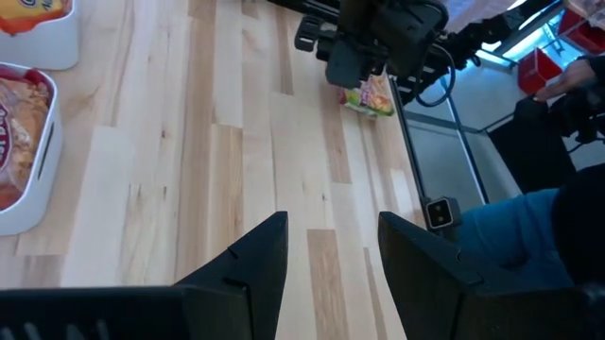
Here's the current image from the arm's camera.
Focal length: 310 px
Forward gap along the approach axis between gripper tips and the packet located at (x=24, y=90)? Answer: I'd say 0.172 metres.
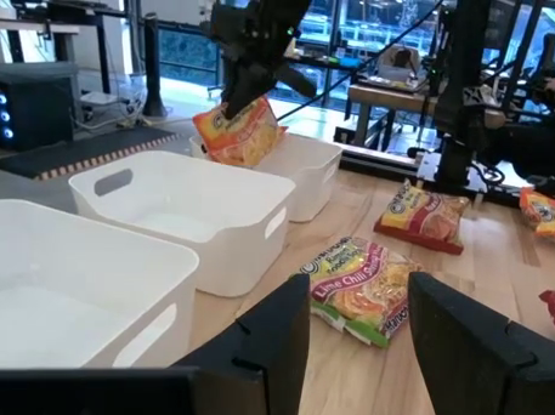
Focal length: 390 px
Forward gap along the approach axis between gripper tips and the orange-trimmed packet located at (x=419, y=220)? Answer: I'd say 0.393 metres.
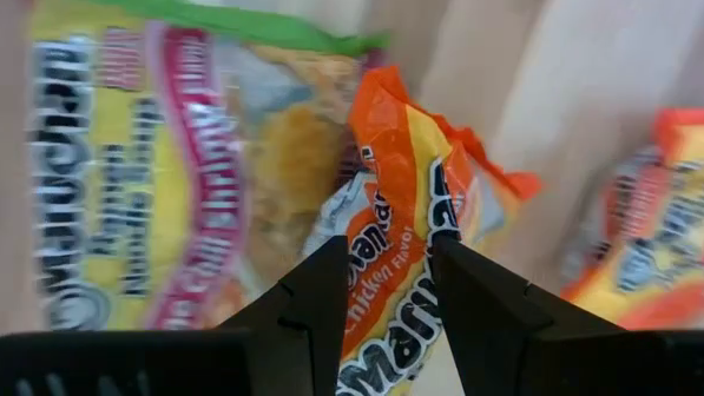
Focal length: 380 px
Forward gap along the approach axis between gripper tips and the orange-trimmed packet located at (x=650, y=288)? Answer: I'd say 0.051 metres.
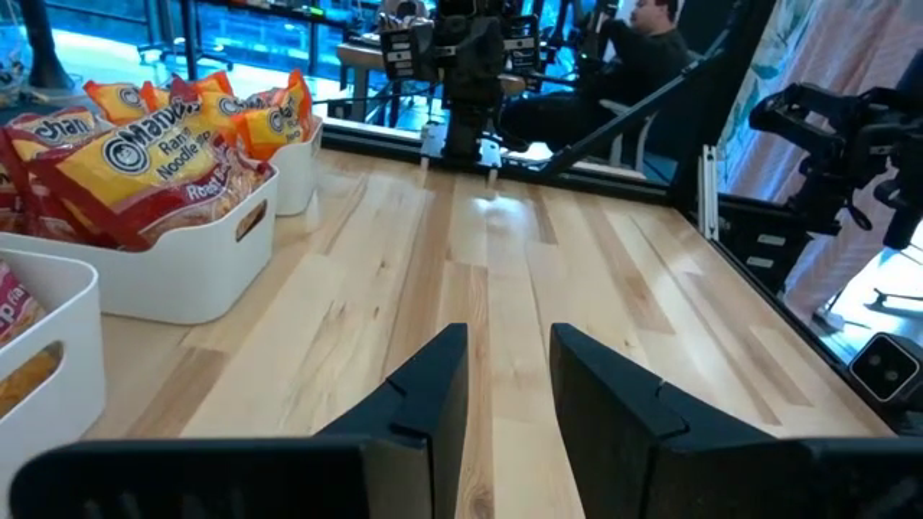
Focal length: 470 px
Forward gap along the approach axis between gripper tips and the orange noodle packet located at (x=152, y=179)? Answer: I'd say 0.186 metres.
